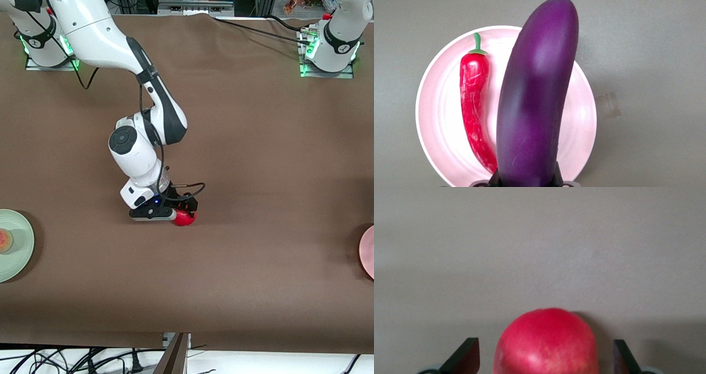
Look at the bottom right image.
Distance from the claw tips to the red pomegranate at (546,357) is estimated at 1.1 inches.
